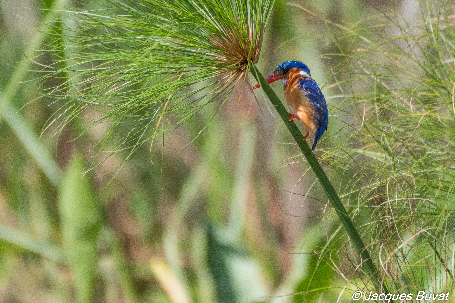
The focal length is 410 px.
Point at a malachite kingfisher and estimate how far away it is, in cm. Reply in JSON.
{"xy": [302, 97], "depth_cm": 43.0}
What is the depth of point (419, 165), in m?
0.484
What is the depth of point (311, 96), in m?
0.423
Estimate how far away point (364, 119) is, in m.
0.461
